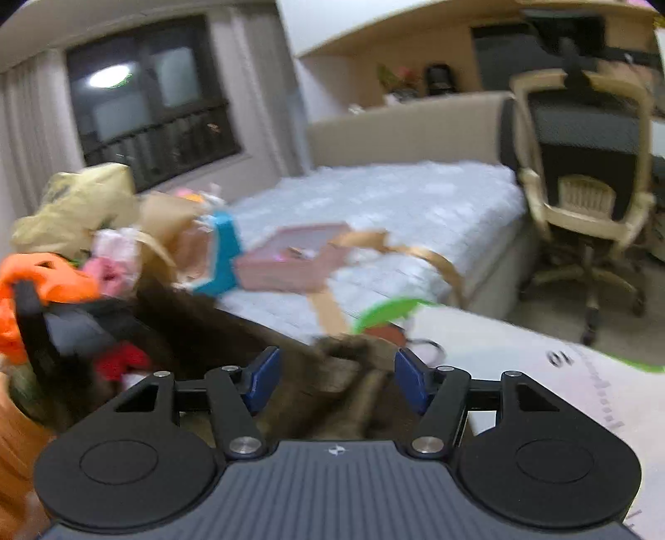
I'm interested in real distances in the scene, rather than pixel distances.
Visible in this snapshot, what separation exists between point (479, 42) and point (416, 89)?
0.499 metres

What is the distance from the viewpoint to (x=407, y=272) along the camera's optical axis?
1.845ft

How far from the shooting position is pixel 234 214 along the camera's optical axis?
1.407 m

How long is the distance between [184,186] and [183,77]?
97.1 cm

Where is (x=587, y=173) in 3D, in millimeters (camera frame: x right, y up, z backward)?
(788, 339, -688)

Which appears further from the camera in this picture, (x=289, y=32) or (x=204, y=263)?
(x=289, y=32)

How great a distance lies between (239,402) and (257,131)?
2786 millimetres

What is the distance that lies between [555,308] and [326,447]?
130.5 cm

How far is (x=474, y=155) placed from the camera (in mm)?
1216

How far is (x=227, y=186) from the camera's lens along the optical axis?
2406mm

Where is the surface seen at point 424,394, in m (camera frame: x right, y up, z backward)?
(0.028, -0.036, -0.091)

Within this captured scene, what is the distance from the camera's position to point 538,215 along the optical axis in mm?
845

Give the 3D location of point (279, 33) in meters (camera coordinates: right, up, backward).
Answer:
(-0.519, 2.295, -2.156)

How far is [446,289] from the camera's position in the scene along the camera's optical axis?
581 mm

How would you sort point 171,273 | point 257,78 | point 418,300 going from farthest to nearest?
1. point 257,78
2. point 171,273
3. point 418,300

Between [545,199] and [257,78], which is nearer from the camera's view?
[545,199]

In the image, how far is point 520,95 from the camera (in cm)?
70.7

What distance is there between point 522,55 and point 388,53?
94.0 centimetres

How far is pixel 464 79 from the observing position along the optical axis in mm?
1448

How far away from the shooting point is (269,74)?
225.1cm

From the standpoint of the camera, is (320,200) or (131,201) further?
(320,200)

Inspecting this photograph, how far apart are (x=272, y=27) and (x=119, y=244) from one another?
104.99 inches

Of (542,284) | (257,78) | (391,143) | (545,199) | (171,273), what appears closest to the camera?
(171,273)
